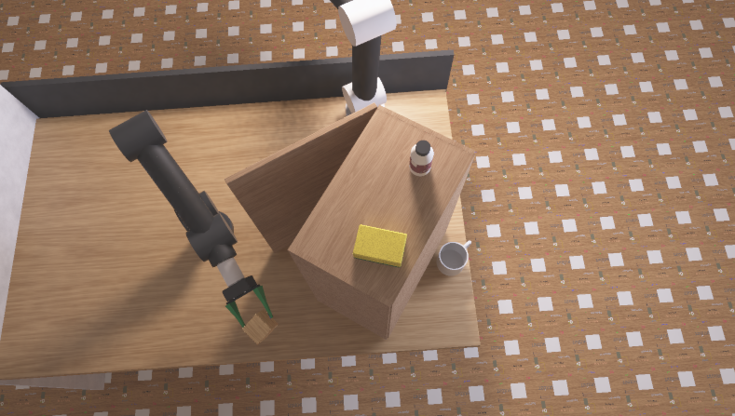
Estimate the distance between the camera and the block at <260, 327>. Answer in m.
1.37 m

Which is the more distant of the bottle at <421, 158> and the spot at <691, 266>?
The spot at <691, 266>

Does the mug at <453, 258> appear closer to the camera than the sponge at <379, 246> in this picture? (Y/N)
N

Pick the nearer of the spot at <490, 396> and the spot at <233, 181>.
The spot at <233, 181>

Camera distance of the spot at <294, 126> in m?
1.86 m

Quick check: how far is the mug at <453, 258> from the block at <260, 327> in m?
0.64 m

What's the depth of the spot at <257, 225> in this frame in m?
1.45 m

Depth to the spot at <60, 296>, please. Answer in m.
1.67 m

